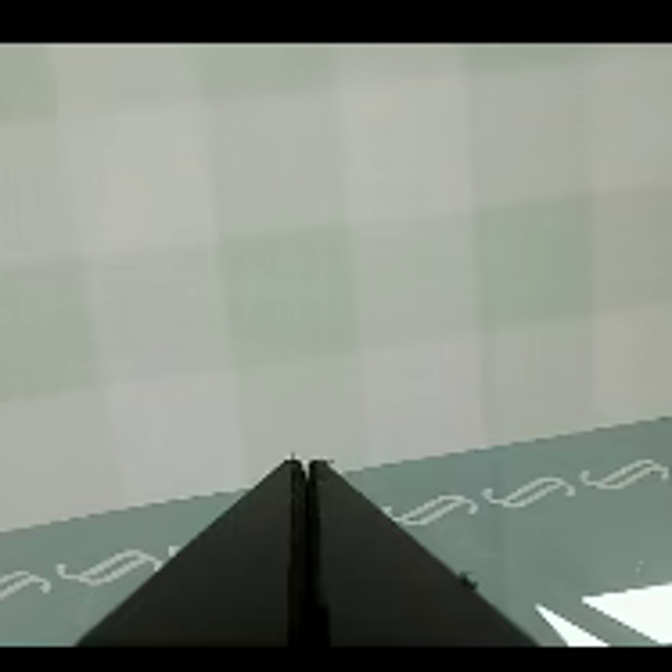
the surface at (x=497, y=407)/the surface at (x=195, y=152) farther from lens - The surface at (x=497, y=407).
the surface at (x=490, y=558)/the surface at (x=278, y=113) farther from lens - The surface at (x=490, y=558).
the surface at (x=483, y=192) camera range - 10.6 inches.
the surface at (x=497, y=407) to the surface at (x=655, y=206) dist - 3.3 inches.
est. distance the surface at (x=278, y=113) to the surface at (x=562, y=447) - 5.7 inches.
depth to the surface at (x=562, y=447) - 11.6 inches.
